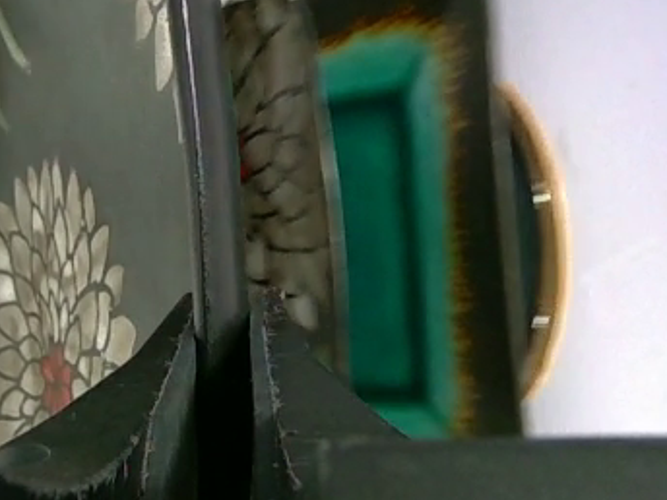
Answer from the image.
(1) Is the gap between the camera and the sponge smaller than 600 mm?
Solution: I don't see the sponge anywhere in the frame.
(2) Where in the image can you see the round tan plate?
Solution: (551, 241)
(3) How much distance separates the camera from the black flowered square plate at (53, 125)? [millimeters]
Solution: I'd estimate 201 mm.
(4) is the camera less than 440 mm away from the teal square plate
Solution: yep
(5) From the camera's point of view, is the surface at (619, 125) or the surface at (249, 84) farther away?
Solution: My answer is the surface at (619, 125).
